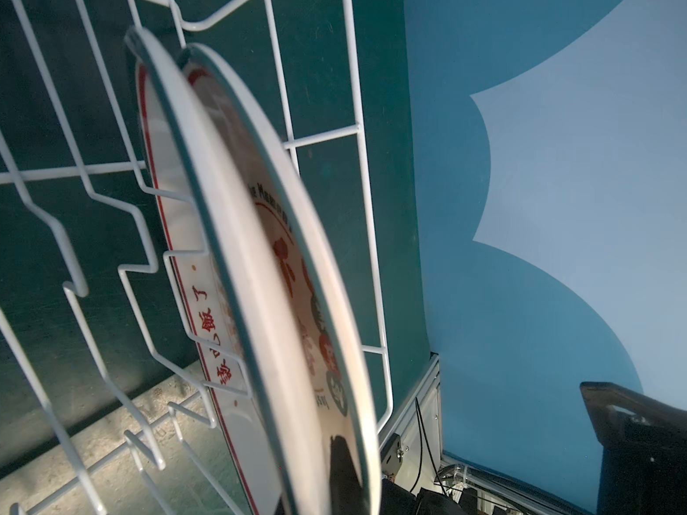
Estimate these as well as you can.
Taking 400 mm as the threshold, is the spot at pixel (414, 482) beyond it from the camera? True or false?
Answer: True
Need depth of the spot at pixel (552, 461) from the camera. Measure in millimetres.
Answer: About 612 mm from the camera.
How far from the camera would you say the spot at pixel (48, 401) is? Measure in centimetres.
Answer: 14.1 cm from the camera.
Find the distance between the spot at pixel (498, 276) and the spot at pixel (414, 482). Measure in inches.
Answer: My estimate is 16.8 in.
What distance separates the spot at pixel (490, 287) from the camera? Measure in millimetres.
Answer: 557 mm.
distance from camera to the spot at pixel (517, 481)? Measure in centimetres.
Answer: Roughly 67.5 cm.
